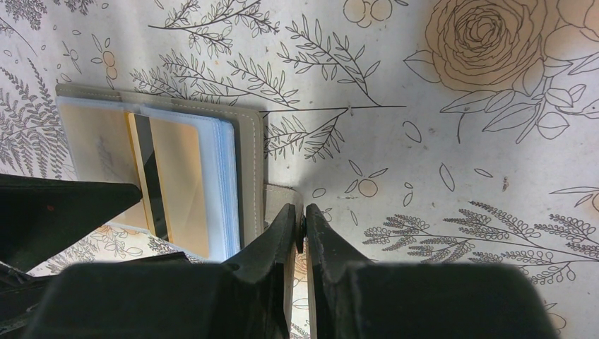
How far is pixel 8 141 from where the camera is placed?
0.864 ft

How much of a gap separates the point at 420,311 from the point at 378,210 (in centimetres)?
12.1

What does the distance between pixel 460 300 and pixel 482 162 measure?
0.109m

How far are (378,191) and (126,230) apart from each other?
0.204 m

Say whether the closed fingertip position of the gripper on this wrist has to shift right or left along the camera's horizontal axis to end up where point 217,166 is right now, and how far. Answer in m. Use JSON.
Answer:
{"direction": "left", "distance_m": 0.043}

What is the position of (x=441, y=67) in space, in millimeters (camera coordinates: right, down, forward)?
(53, -40, 116)

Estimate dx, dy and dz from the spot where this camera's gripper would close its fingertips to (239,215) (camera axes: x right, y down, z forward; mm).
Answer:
(-34, 5, 19)

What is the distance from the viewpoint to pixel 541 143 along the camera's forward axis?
0.112 m

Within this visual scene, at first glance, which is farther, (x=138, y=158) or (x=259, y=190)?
(x=138, y=158)

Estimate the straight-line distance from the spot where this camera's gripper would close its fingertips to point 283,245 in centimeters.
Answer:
5.8

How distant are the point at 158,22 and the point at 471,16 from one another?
0.482ft

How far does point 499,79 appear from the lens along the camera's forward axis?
0.110 m

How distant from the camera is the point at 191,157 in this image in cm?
16.6

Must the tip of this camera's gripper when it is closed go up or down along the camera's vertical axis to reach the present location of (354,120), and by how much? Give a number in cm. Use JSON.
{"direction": "up", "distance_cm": 4.2}

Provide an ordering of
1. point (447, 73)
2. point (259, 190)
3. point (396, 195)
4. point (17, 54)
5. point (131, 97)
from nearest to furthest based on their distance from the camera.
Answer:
point (447, 73) < point (396, 195) < point (259, 190) < point (131, 97) < point (17, 54)

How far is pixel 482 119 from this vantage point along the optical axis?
11.7 cm

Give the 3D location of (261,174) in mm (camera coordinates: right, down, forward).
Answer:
(-22, 1, 161)

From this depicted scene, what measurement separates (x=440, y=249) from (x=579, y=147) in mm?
66

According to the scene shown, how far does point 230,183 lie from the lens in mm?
159

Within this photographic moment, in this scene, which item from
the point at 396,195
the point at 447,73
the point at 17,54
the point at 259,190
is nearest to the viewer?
the point at 447,73

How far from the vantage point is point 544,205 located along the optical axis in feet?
0.391

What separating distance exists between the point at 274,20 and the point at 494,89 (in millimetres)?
94

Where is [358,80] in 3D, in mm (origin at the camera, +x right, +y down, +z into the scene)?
(24, -39, 130)

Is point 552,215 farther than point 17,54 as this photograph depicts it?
No

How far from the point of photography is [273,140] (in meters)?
0.157

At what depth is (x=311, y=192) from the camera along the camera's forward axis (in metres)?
0.160

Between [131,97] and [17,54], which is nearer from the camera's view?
[131,97]
